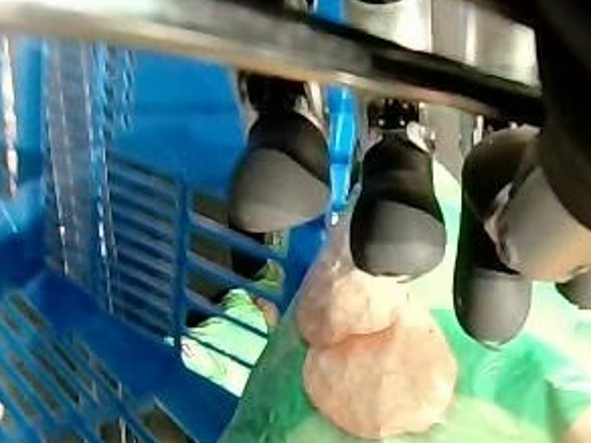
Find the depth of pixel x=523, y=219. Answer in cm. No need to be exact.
About 10 centimetres.
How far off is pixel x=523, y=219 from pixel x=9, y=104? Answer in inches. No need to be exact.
About 15 inches.
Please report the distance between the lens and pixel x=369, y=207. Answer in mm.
About 125 millimetres.
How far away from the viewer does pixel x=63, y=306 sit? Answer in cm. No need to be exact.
About 42 centimetres.
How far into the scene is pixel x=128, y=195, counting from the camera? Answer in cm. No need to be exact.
About 40 centimetres.
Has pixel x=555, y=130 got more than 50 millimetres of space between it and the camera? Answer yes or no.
Yes.
